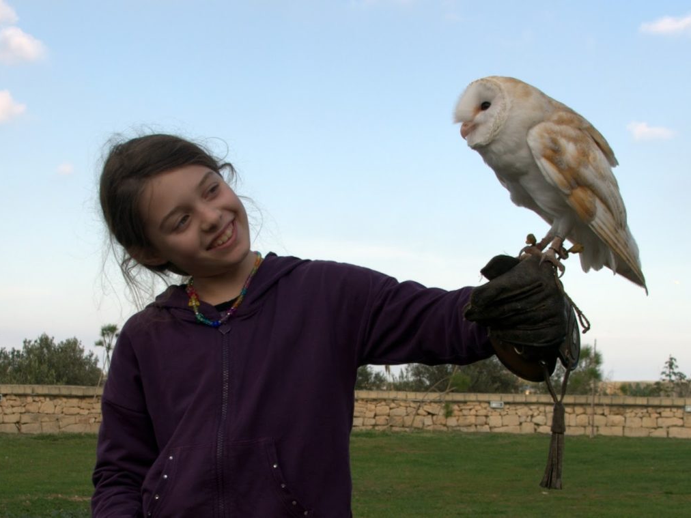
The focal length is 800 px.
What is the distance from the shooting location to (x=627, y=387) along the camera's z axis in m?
22.9

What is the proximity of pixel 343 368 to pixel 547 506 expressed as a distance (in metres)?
7.13

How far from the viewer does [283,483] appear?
1684 millimetres

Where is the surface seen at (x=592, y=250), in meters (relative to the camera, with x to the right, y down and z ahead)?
(0.76, -0.03, 2.49)

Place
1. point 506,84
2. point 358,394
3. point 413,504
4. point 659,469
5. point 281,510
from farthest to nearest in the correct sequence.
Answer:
point 358,394, point 659,469, point 413,504, point 506,84, point 281,510

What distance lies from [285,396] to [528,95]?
3.71ft

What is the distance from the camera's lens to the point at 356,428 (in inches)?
612

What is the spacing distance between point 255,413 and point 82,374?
18.4 m

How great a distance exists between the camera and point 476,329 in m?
1.61

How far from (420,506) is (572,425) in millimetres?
8712

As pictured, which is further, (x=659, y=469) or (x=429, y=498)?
(x=659, y=469)

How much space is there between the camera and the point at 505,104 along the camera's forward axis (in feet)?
7.33

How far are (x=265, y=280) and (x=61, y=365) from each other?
18.3 meters

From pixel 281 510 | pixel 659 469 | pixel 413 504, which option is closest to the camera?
pixel 281 510

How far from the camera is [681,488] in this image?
31.1 ft

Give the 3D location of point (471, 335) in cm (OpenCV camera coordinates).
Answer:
(25, 15, 161)

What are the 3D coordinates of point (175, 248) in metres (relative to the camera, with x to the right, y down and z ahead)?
(-0.39, -0.02, 1.83)

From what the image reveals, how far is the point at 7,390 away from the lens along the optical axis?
44.5 ft

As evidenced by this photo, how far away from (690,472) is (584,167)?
9.82 meters

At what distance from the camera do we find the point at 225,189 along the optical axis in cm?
187

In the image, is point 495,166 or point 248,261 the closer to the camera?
point 248,261

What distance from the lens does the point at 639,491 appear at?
368 inches

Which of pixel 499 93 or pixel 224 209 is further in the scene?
pixel 499 93
